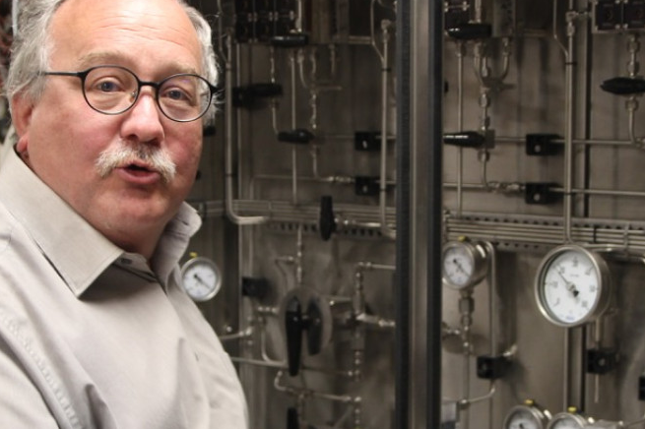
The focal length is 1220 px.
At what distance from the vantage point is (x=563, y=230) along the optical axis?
253 cm

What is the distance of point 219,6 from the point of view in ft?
9.70

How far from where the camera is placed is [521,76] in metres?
2.64

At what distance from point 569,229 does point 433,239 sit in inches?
23.6

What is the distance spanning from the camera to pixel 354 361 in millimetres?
2944

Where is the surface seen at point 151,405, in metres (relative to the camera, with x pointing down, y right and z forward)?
(0.23, -0.20, 1.46)

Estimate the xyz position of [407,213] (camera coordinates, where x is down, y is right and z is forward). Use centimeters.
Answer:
(0, 14, 197)

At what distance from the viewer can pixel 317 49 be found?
291 centimetres

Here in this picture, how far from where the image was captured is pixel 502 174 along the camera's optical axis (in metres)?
2.68

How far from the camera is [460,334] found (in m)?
2.71

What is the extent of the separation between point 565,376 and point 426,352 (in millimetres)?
662

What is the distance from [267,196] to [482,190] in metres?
0.63

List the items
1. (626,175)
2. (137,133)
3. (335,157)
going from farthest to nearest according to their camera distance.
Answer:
(335,157)
(626,175)
(137,133)

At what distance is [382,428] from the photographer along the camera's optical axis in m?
2.90

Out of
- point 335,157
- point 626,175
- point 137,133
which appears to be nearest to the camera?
point 137,133

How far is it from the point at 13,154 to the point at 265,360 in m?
1.52

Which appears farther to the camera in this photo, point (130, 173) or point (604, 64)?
point (604, 64)

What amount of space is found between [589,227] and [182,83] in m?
1.22

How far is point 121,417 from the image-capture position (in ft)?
4.66

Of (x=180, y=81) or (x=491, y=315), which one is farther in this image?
(x=491, y=315)

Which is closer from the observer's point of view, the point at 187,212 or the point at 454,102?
the point at 187,212

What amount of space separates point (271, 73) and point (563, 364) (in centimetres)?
103

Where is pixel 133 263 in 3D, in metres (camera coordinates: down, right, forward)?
(0.06, -0.24, 1.56)
